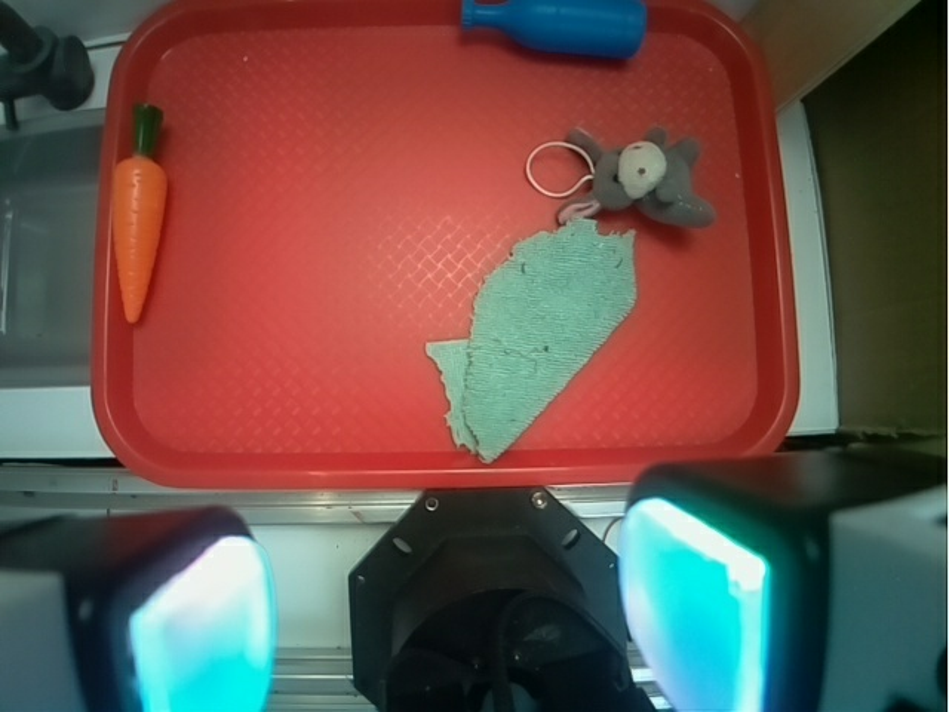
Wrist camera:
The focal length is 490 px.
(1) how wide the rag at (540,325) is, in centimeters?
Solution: It's about 7.7 cm across.
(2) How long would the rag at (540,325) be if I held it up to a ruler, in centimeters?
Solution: I make the rag at (540,325) about 14.8 cm.
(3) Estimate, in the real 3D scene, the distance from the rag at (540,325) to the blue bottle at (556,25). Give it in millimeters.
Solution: The distance is about 180 mm.
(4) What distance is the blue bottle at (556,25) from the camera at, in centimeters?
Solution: It's roughly 28.2 cm from the lens.
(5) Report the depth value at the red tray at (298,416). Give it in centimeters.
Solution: Looks like 29.1 cm.
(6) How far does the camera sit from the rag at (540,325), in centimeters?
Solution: The camera is 29.1 cm from the rag at (540,325).
